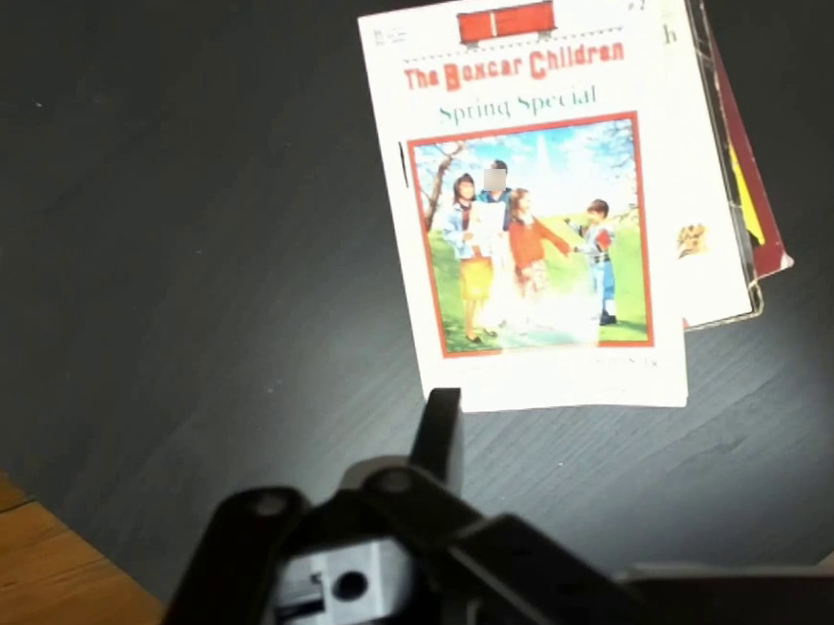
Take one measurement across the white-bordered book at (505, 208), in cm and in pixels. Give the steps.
True size ≈ 14.7 cm
Endpoints: (393, 220), (670, 191)
Size in pixels = √((670 - 393)² + (220 - 191)²) = 279 px
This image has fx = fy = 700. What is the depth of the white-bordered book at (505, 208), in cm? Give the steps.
Depth = focal length × true size / size in pixels = 700 × 14.7 / 279 = 36.9 cm
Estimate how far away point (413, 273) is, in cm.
37.8
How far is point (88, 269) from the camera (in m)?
0.379
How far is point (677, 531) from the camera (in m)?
0.416
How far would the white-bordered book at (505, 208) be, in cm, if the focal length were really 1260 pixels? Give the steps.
Depth = focal length × true size / size in pixels = 1260 × 14.7 / 279 = 66.4 cm
